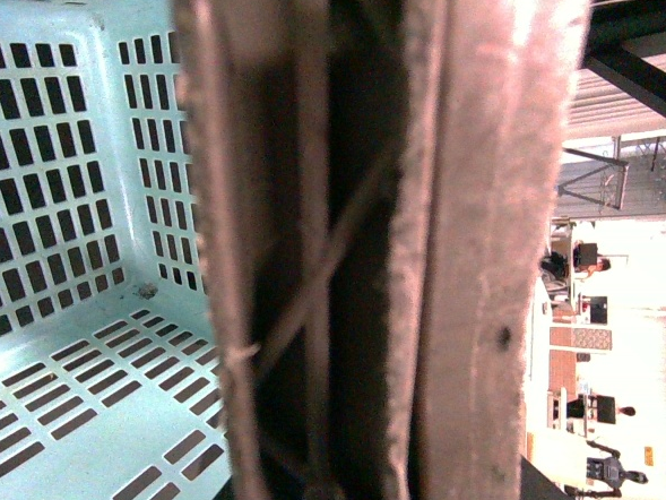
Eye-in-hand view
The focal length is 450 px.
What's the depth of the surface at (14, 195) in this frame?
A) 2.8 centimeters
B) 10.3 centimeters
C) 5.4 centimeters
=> B) 10.3 centimeters
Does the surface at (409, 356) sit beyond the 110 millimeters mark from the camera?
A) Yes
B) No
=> B) No
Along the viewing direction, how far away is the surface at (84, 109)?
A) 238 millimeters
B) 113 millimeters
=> B) 113 millimeters
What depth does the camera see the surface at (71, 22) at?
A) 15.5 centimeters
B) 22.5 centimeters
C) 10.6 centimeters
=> C) 10.6 centimeters
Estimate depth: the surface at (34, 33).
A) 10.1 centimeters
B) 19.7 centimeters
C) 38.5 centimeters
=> A) 10.1 centimeters
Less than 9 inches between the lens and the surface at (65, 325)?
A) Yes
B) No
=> A) Yes
